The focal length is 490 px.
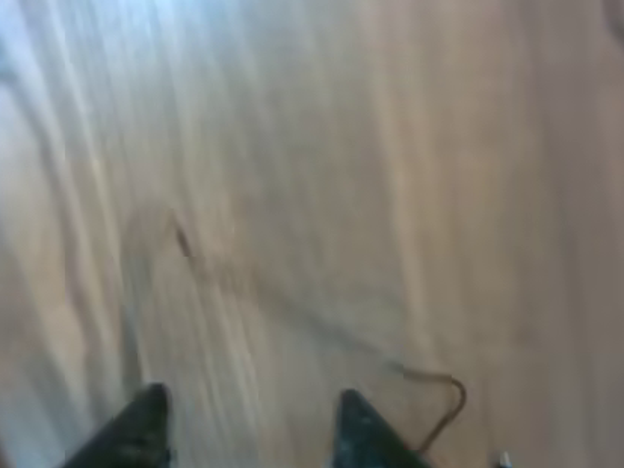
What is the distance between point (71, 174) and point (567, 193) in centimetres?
38.7

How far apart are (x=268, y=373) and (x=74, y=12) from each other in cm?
29.0

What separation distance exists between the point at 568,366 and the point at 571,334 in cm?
3.0

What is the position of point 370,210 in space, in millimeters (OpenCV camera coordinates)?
(43, -18, 380)

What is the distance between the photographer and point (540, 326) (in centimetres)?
44.5

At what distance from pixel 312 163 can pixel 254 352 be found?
151mm

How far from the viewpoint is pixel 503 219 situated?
41.4cm

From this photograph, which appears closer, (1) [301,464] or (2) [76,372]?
(2) [76,372]

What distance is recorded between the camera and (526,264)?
16.86 inches

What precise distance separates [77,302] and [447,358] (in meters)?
0.300

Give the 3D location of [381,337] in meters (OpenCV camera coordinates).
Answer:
(0.055, 0.084, 0.403)

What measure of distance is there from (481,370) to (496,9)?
0.951 feet

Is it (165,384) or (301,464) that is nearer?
(165,384)

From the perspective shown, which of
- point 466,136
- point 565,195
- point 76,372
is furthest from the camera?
point 565,195

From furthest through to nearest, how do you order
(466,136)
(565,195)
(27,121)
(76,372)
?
(565,195), (466,136), (76,372), (27,121)

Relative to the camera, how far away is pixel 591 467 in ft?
1.624

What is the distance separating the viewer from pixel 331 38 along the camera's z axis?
1.137ft

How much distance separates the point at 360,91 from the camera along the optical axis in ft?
1.180

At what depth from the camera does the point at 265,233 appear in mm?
360

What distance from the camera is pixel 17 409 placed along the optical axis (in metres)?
0.334

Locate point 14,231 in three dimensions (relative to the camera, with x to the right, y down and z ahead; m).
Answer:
(-0.202, -0.002, 0.312)

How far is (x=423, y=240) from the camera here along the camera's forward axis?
397mm

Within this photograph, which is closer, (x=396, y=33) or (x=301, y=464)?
(x=396, y=33)
